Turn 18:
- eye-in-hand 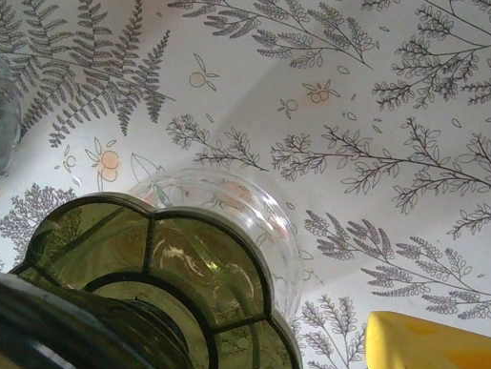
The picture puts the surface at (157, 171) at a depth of 20.6 centimeters.
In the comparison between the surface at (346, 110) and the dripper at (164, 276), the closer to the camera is the dripper at (164, 276).
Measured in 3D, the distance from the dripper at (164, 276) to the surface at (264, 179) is 10.3 centimeters.
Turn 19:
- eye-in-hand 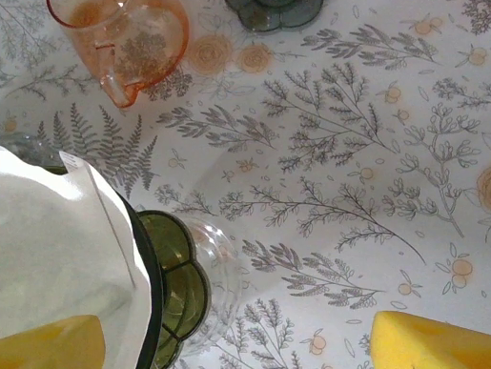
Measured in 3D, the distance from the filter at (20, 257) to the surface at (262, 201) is 19.6 centimeters.
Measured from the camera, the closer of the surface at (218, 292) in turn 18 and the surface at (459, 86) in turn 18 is the surface at (218, 292) in turn 18.
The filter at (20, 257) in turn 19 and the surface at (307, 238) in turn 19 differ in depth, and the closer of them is the filter at (20, 257) in turn 19.
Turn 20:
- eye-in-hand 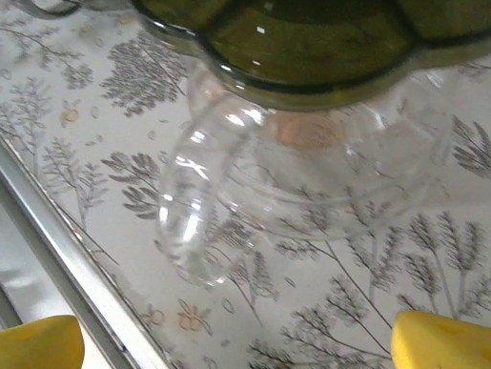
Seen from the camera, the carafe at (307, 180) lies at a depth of 16.8 centimeters.
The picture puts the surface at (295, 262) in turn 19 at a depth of 28.9 centimeters.
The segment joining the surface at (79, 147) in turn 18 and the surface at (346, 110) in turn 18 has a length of 14.9 centimeters.
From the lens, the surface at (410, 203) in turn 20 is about 15.7 centimeters away.
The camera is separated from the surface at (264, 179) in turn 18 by 20.0 centimeters.
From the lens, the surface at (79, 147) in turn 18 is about 21.1 centimeters away.
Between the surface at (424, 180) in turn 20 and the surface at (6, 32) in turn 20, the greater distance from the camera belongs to the surface at (6, 32) in turn 20.
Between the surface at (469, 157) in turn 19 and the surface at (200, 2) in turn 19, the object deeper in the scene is the surface at (200, 2) in turn 19.
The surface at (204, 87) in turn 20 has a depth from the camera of 19.8 centimeters.
